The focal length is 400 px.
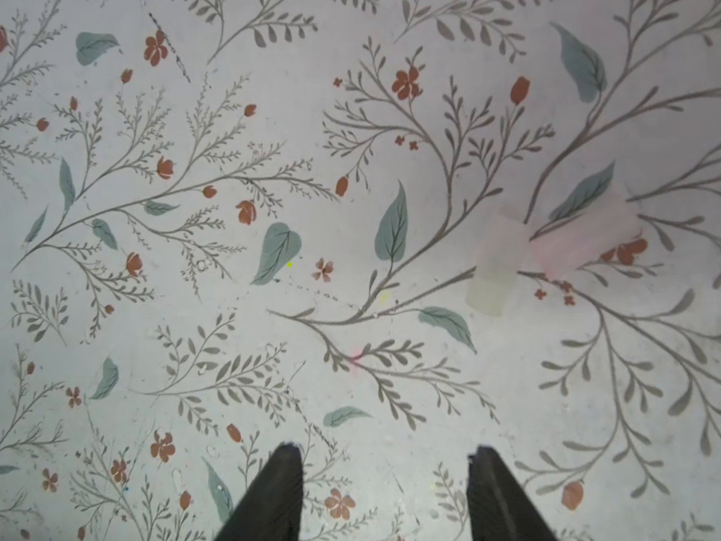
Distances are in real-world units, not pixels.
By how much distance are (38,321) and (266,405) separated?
0.535 feet

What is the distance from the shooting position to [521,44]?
0.152 metres

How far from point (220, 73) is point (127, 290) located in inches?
4.84

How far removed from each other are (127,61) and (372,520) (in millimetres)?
256

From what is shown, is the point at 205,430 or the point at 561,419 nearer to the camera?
the point at 561,419

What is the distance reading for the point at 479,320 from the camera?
16.7 centimetres

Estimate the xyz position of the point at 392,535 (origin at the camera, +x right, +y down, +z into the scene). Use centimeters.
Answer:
(1.5, 11.1, 18.9)

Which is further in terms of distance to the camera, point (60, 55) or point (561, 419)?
point (60, 55)

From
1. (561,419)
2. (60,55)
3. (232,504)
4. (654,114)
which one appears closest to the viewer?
(654,114)

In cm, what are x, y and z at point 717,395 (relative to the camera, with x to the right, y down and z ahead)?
(12.9, 4.2, 13.9)

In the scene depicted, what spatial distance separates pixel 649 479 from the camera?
15.0 cm

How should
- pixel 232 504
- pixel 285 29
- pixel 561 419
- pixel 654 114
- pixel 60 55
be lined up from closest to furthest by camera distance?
pixel 654 114 → pixel 561 419 → pixel 285 29 → pixel 232 504 → pixel 60 55

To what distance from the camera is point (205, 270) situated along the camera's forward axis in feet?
0.705

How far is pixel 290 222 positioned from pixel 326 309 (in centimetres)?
4.3

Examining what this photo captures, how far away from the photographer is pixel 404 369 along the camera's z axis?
0.181 meters

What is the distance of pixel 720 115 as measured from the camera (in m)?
0.131

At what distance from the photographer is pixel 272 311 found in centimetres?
20.3

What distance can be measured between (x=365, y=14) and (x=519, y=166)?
0.308ft

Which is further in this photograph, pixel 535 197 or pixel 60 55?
pixel 60 55

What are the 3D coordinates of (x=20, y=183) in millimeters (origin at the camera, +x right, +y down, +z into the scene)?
(-209, -51, 260)

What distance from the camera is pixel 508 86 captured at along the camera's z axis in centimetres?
15.5

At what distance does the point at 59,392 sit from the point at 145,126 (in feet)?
0.522

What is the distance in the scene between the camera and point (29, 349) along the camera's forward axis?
26.7 cm
